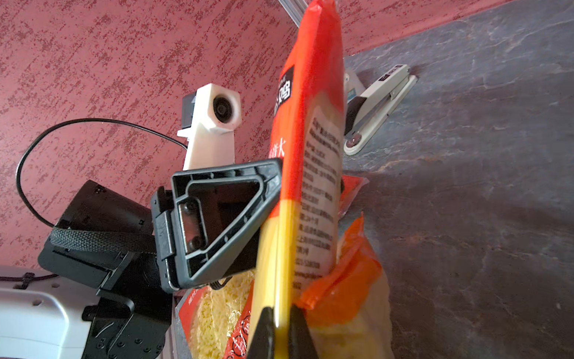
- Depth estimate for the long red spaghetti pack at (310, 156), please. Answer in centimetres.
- 10.1 centimetres
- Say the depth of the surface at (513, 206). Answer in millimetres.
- 227 millimetres
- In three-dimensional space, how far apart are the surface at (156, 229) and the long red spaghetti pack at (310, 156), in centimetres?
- 12.2 centimetres
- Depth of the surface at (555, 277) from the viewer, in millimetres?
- 186 millimetres
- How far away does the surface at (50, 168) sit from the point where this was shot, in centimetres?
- 45.5 centimetres
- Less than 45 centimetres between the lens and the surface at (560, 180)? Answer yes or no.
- yes
